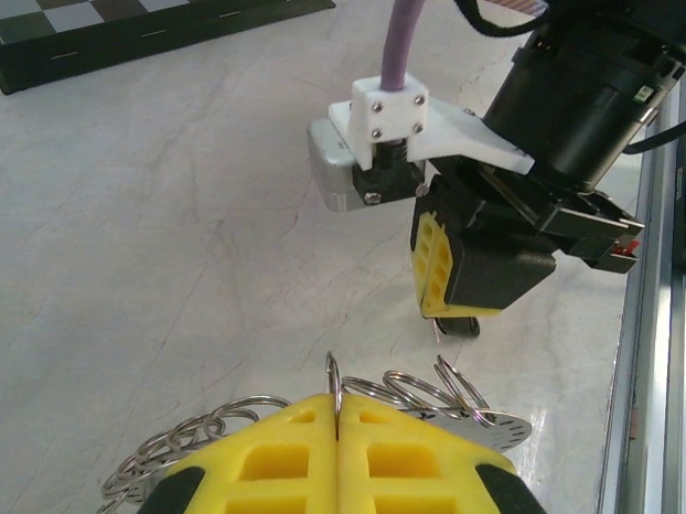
- the spot at (x=242, y=124) distance from viewpoint: 15 inches.
- range offset the spot at (x=255, y=125) behind the spot at (x=182, y=477): 12 inches.
- depth at the spot at (x=561, y=189): 7 inches.
- the spot at (x=582, y=152)-to-spot at (x=516, y=360) depth gap: 4 inches.
- the spot at (x=633, y=392) depth (from camera): 11 inches.
